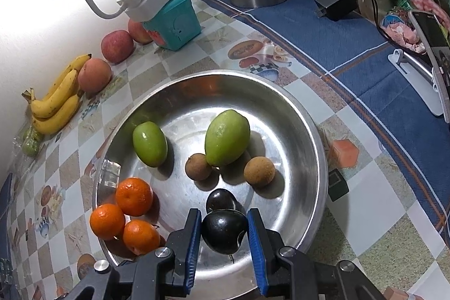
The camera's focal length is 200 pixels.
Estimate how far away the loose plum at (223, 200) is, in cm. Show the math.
Real size ≈ 2.5 cm
Endpoints: (206, 201), (236, 200)
Size in pixels = √((236 − 206)² + (201 − 200)²) = 30 px
Distance = focal length × real size / size in pixels = 200 × 2.5 / 30 = 16.7 cm
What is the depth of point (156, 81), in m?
0.276
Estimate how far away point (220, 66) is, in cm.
24.8
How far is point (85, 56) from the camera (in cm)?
31.7
